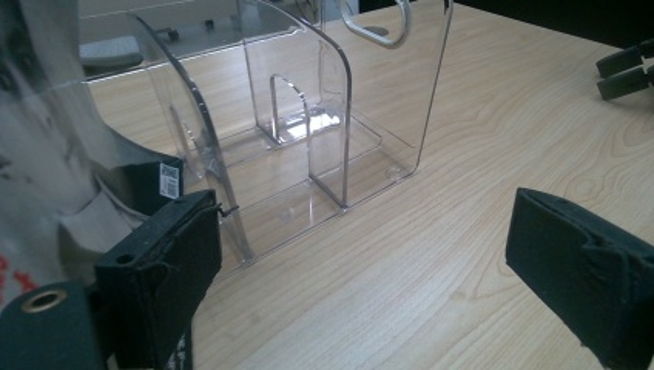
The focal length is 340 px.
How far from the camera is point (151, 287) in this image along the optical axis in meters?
0.061

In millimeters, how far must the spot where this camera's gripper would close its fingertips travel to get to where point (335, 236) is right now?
132

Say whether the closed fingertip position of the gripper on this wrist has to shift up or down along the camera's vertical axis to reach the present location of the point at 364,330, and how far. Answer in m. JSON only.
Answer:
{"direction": "down", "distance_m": 0.076}

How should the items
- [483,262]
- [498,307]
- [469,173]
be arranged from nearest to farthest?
[498,307] < [483,262] < [469,173]

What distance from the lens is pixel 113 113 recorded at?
359 mm

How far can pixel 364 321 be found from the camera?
0.196 metres

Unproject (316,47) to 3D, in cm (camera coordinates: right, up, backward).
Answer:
(-0.6, 8.0, -19.4)

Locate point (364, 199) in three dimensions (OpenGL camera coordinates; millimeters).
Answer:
(30, -12, -268)

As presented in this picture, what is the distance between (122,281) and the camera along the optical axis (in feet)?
0.187

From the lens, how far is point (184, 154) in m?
0.288

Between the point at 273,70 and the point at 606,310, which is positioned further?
the point at 273,70

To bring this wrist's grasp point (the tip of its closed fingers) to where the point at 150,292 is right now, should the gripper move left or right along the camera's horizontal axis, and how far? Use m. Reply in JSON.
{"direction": "left", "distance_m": 0.042}

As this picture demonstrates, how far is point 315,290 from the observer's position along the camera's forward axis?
211mm

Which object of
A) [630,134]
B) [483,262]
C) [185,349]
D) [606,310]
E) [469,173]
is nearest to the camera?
[606,310]

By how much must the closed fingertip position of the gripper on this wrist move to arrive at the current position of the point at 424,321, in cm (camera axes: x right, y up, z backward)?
(4.8, -7.3, -8.2)

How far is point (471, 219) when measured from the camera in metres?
0.253

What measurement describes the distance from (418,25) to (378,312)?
188mm

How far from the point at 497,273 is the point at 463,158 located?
122mm

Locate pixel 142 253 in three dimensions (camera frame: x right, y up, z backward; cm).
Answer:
(-3.4, -1.3, -6.1)

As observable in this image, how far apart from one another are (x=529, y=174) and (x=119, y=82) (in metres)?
0.467

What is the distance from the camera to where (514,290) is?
210 mm

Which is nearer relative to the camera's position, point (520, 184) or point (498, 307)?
point (498, 307)

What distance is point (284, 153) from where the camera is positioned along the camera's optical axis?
1.020 ft

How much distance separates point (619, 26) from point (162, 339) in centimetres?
75.2

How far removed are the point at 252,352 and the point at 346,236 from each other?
0.319ft

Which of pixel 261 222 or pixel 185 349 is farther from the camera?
pixel 261 222

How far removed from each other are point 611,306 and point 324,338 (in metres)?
0.152
